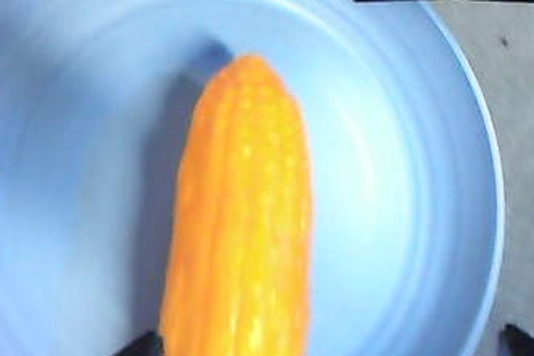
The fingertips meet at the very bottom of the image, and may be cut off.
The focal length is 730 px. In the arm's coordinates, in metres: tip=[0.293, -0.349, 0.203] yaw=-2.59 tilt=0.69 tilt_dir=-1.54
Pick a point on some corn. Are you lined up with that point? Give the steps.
Corn: pixel (234, 302)
Where the gripper would land, going straight down: (209, 347)
Gap right in the picture ≈ 0.006 m
Gap up in the picture ≈ 0.012 m
Picture right, in the arm's axes = (cos(yaw), sin(yaw)) = (cos(-2.59), sin(-2.59)) = (-0.852, -0.524)
Picture up, in the arm's axes = (-sin(yaw), cos(yaw)) = (0.524, -0.852)
Move = gap right × picture right + gap up × picture up = 0.006 × (-0.852, -0.524) + 0.012 × (0.524, -0.852) = (0.001, -0.013) m
Target = tip + move = (0.293, -0.349) + (0.001, -0.013) = (0.294, -0.362) m
Length of the move = √(0.001² + (-0.013)²) = 0.013 m
Lined up (within 0.02 m)? 0.013 < 0.02, so yes
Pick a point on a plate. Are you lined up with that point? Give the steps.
Plate: pixel (32, 108)
Where the gripper would land, going straight down: (209, 347)
Gap right in the picture ≈ -0.053 m
Gap up in the picture ≈ 0.078 m
Picture right, in the arm's axes = (cos(yaw), sin(yaw)) = (cos(-2.59), sin(-2.59)) = (-0.852, -0.524)
Picture up, in the arm's axes = (-sin(yaw), cos(yaw)) = (0.524, -0.852)
Move = gap right × picture right + gap up × picture up = -0.053 × (-0.852, -0.524) + 0.078 × (0.524, -0.852) = (0.086, -0.039) m
Target = tip + move = (0.293, -0.349) + (0.086, -0.039) = (0.379, -0.388) m
Length of the move = √(0.086² + (-0.039)²) = 0.094 m
Lined up (within 0.02 m)? 0.094 ≥ 0.02, so no
